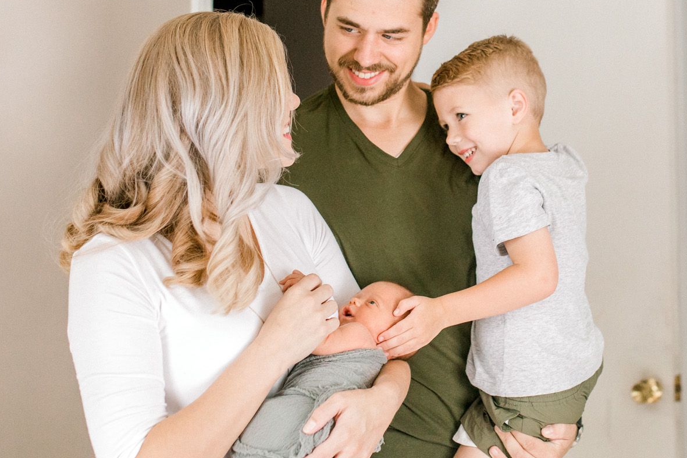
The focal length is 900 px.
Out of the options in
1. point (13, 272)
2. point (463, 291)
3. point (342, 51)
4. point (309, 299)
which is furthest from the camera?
point (13, 272)

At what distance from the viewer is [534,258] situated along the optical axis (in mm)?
1390

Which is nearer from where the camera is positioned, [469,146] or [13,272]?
[469,146]

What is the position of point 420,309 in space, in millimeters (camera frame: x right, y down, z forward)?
(112, 115, 1293)

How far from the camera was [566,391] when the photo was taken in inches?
58.3

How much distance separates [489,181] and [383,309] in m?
0.31

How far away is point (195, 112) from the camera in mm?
1101

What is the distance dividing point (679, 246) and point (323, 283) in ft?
5.18

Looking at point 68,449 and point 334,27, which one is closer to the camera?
point 334,27

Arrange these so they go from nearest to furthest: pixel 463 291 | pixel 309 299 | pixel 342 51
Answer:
pixel 309 299
pixel 463 291
pixel 342 51

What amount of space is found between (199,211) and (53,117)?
98 cm

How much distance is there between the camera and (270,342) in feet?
3.51

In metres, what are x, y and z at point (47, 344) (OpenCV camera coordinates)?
(-0.63, 0.24, 1.98)

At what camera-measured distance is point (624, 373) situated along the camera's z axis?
234 cm

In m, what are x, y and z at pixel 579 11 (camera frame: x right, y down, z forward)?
(0.64, -0.59, 2.37)

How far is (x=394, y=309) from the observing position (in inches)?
51.2

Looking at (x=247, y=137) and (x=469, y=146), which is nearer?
(x=247, y=137)

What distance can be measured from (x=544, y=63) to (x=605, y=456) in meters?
1.08

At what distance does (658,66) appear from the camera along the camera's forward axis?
2.23 m

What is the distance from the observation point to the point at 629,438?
2.33 meters

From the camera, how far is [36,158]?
6.35ft

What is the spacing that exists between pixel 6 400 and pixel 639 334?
151 centimetres

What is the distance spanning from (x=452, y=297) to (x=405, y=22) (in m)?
0.53
